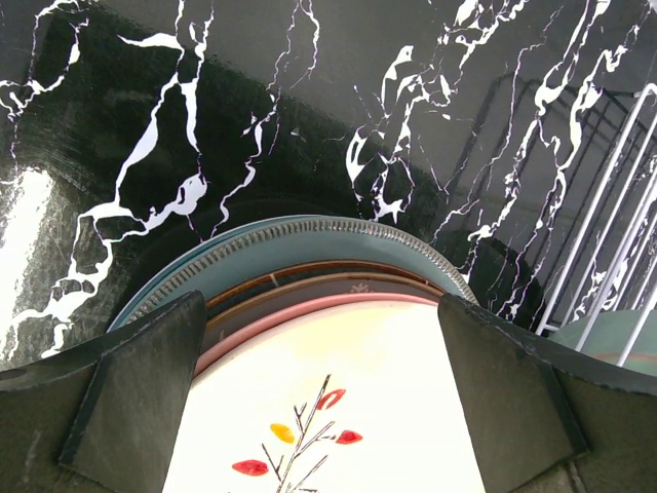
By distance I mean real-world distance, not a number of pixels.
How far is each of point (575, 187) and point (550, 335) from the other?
11.9 cm

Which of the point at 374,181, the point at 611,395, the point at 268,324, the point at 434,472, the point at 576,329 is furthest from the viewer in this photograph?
the point at 576,329

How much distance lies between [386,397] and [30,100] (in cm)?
18.3

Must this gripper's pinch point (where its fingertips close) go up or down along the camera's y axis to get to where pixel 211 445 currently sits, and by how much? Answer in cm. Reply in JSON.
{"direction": "down", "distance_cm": 5.1}

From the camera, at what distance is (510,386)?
0.308ft

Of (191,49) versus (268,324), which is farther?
(191,49)

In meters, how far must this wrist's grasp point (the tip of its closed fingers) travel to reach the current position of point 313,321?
0.009

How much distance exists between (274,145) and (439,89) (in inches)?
4.12

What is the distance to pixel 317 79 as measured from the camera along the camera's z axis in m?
0.20

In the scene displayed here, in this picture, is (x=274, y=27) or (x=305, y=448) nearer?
(x=305, y=448)

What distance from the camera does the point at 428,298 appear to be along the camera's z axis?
0.17 metres

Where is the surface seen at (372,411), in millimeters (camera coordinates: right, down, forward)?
(18, 67, 166)

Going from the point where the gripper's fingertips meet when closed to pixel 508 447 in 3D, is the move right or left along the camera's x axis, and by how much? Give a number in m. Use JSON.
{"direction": "right", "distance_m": 0.045}

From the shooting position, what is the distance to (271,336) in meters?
0.14

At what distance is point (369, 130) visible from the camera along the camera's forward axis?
0.22m

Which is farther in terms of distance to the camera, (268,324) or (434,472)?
(434,472)

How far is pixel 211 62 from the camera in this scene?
0.572 ft

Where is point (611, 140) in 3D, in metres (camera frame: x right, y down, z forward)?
(0.221, -0.087, 0.311)

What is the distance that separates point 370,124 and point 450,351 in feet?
0.43

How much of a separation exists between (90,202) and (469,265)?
230 mm

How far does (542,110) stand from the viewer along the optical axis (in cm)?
27.0

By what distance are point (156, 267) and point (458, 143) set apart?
18.7cm

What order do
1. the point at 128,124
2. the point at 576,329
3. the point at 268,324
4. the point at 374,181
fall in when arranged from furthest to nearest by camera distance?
the point at 576,329
the point at 374,181
the point at 128,124
the point at 268,324

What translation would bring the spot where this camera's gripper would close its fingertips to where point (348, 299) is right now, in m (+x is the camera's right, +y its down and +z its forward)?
(0.009, -0.001, 0.001)

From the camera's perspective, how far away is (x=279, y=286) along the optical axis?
0.500 ft

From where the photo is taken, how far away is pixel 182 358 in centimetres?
12.5

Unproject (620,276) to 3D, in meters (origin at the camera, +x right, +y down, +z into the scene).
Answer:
(0.274, 0.025, 0.374)
